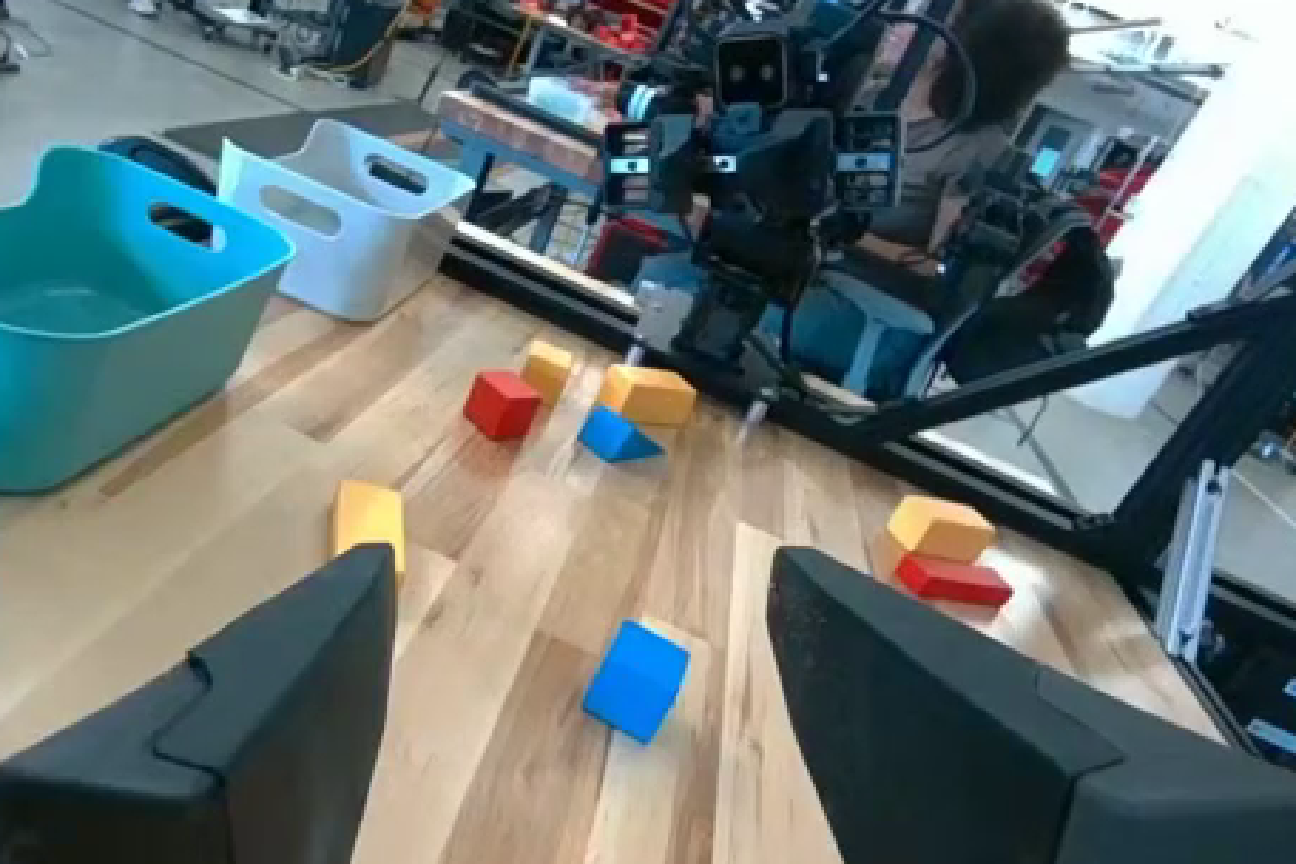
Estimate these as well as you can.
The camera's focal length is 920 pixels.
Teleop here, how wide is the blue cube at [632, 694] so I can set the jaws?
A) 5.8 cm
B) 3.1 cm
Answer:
B
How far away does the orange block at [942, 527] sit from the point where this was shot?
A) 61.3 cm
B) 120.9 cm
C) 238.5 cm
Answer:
A
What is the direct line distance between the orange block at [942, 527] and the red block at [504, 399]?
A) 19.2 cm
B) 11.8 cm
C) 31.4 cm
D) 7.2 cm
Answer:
C
